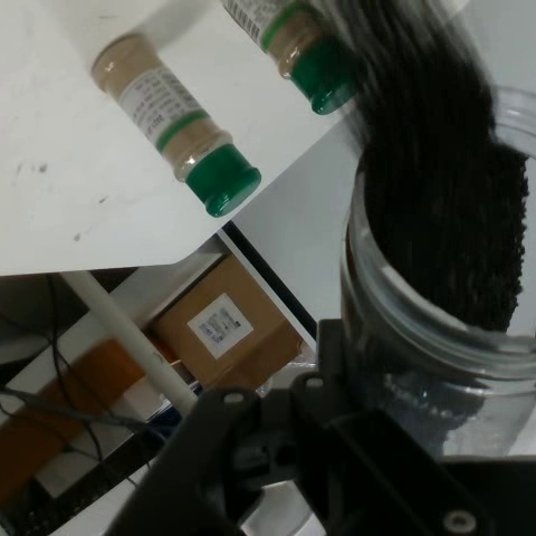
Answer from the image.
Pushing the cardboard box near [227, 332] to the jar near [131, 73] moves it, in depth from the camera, closer
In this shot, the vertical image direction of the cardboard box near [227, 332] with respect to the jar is down.
